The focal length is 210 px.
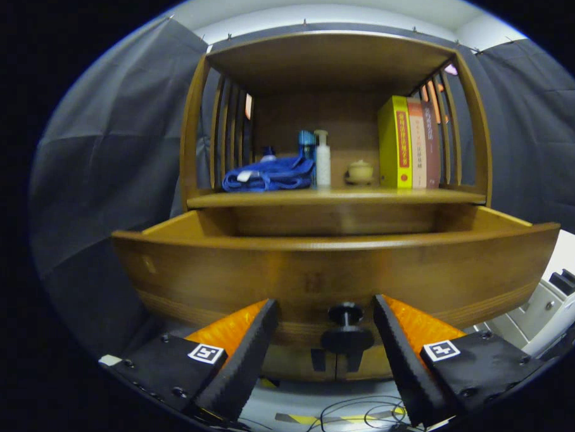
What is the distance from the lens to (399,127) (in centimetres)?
41.3

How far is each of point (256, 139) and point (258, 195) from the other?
0.396m

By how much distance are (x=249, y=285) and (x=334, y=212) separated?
320mm

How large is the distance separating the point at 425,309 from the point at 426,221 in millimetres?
341

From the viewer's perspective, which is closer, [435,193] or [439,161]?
[435,193]

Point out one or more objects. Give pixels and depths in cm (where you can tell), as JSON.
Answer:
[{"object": "small cream lidded jar", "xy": [360, 170], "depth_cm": 54.3}, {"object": "countertop", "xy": [334, 196], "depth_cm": 31.3}, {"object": "dark round knob", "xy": [346, 314]}, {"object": "wooden cabinet drawer", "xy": [334, 268], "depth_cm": 13.9}, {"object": "white pump bottle", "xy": [322, 160], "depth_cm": 59.5}]

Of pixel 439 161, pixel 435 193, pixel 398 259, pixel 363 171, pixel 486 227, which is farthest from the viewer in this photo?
pixel 363 171

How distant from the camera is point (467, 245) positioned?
0.114m

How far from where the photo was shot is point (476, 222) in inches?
9.26

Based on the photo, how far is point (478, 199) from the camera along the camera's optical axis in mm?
241

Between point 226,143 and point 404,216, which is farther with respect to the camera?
point 226,143

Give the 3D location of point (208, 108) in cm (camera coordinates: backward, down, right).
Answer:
(-93.9, -66.8, -47.1)

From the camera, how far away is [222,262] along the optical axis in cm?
15.6

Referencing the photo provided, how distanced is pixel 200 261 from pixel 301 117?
0.636 m

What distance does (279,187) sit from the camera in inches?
16.73

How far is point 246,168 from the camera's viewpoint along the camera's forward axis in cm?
47.5

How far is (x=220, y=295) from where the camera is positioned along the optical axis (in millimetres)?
167

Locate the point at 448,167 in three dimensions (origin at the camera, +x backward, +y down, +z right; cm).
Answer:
(-37.2, -13.9, 37.3)
